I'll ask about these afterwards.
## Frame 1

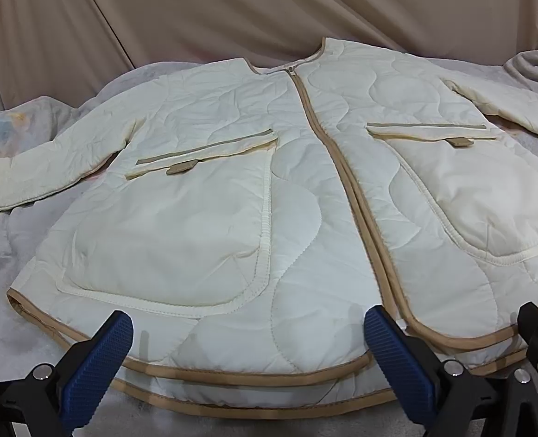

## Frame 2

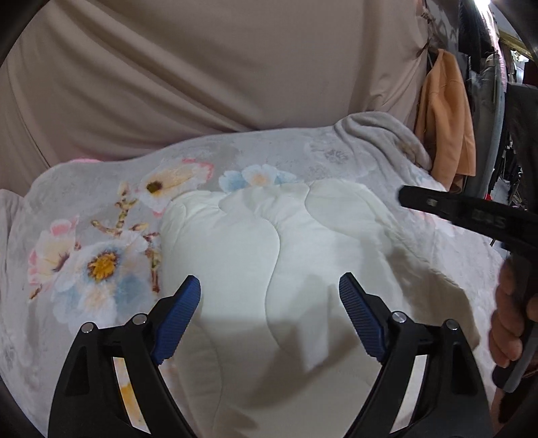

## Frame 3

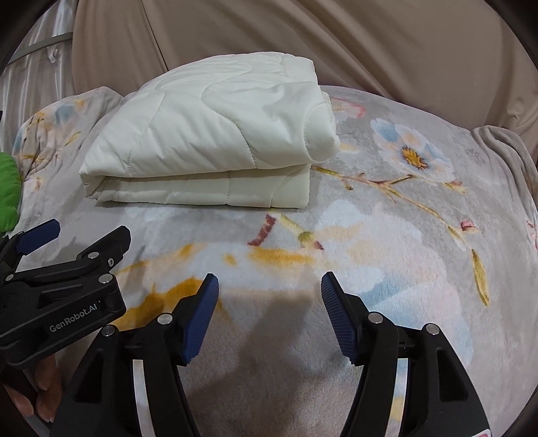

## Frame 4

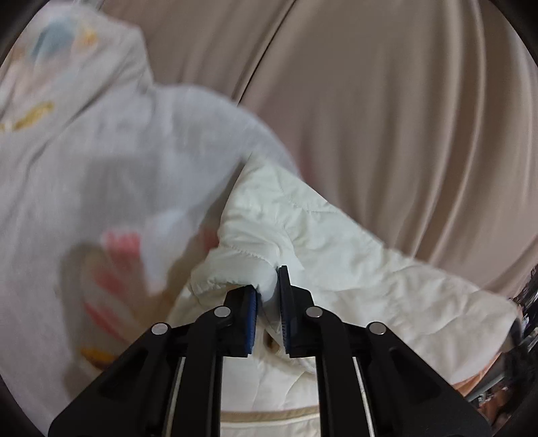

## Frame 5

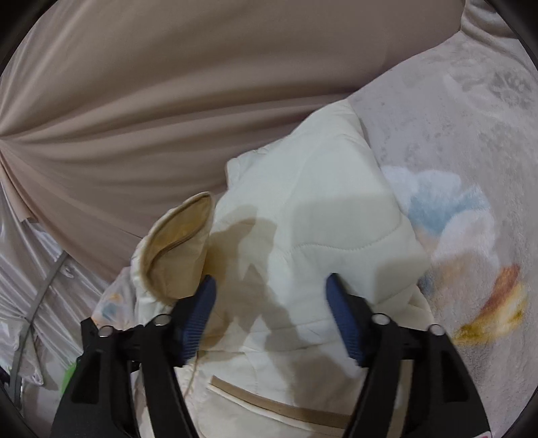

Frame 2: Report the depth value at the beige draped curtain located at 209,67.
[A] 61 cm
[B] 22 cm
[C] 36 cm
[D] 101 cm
C

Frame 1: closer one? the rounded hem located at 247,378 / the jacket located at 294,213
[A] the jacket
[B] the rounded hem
B

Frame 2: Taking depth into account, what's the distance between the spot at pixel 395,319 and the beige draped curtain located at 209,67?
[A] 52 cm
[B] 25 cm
A

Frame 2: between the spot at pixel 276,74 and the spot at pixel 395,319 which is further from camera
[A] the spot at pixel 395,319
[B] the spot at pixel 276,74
B

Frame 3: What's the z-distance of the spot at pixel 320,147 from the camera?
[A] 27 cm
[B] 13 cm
B

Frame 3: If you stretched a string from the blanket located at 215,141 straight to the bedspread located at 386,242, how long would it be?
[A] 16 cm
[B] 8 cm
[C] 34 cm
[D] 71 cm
A

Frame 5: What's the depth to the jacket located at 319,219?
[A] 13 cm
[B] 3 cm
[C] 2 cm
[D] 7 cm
A

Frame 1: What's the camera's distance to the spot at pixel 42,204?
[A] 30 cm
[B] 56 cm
A

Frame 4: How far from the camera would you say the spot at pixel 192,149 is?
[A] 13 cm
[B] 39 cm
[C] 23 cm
C

